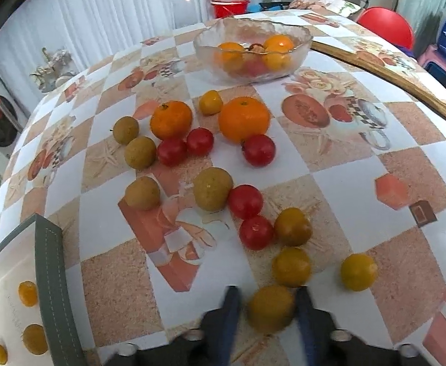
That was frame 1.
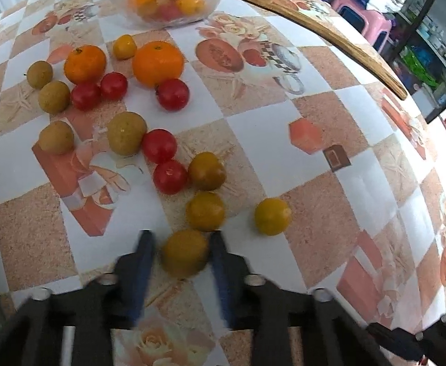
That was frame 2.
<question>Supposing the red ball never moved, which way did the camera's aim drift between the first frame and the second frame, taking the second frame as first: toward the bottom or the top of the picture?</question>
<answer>the top</answer>
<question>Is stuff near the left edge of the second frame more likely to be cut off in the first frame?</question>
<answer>no</answer>
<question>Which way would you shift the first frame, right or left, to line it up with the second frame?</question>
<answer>left</answer>
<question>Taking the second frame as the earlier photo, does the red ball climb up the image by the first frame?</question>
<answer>no</answer>
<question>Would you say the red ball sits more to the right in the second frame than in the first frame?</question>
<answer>no</answer>
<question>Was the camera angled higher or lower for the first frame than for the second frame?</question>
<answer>higher</answer>
